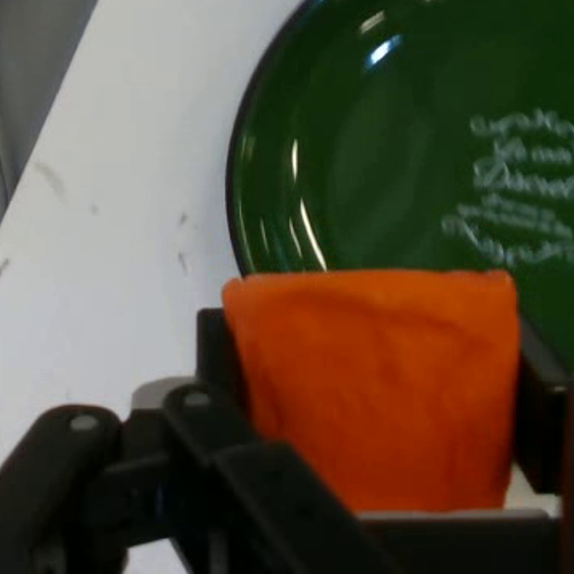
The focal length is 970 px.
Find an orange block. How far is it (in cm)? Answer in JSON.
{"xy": [383, 372], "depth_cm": 15.9}
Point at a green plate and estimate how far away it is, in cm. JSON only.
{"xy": [476, 100], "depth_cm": 40.9}
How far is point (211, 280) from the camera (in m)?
0.44
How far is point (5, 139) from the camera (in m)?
0.83
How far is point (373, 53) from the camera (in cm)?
42.4
